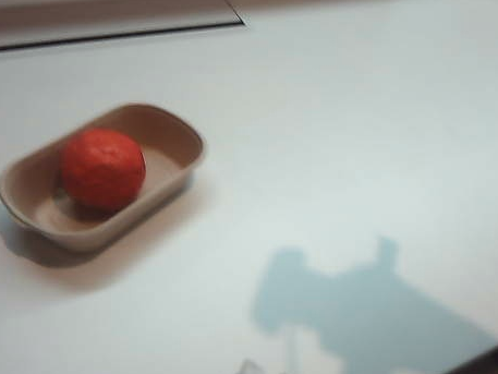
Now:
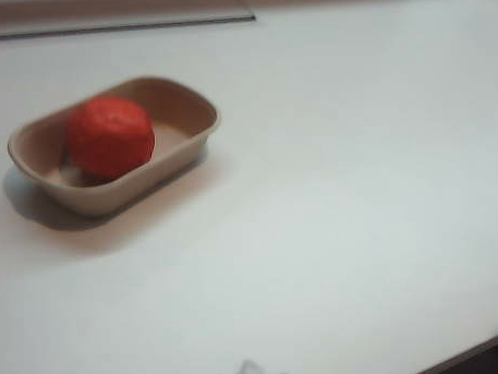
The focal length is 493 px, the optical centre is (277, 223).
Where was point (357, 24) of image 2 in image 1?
[346, 28]
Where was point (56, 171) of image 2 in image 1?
[48, 201]
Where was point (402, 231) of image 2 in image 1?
[381, 261]
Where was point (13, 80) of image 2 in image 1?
[1, 99]
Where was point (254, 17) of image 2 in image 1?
[242, 22]
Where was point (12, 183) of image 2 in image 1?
[3, 218]
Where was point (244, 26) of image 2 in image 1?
[233, 32]
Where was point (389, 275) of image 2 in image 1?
[367, 308]
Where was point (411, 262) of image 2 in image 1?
[388, 293]
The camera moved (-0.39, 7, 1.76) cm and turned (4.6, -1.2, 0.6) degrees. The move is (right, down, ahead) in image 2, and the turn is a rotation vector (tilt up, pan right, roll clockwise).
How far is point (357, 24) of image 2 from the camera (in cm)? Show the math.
In image 1: (346, 28)
Lens distortion: small
Corrected for the turn = (346, 28) rotated by (-4.6, 1.2, -0.6) degrees = (353, 71)
Disparity in y = 71 − 24 = 47 px
Pixels from centre = 71 − 223 = -152 px
Depth = (focal length × move down − pixels from centre × move ahead) ÷ disparity = (493 × 7 − (-152) × 1.76) ÷ 47 = (3451 − (-267.52)) ÷ 47 = 3718.52 ÷ 47 = 79.1 cm
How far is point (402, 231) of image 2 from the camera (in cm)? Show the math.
In image 1: (381, 261)
Lens distortion: small
Corrected for the turn = (381, 261) rotated by (-4.6, 1.2, -0.6) degrees = (393, 300)
Disparity in y = 300 − 231 = 69 px
Pixels from centre = 300 − 223 = 77 px
Depth = (focal length × move down − pixels from centre × move ahead) ÷ disparity = (493 × 7 − 77 × 1.76) ÷ 69 = (3451 − 135.52) ÷ 69 = 3315.48 ÷ 69 = 48.1 cm
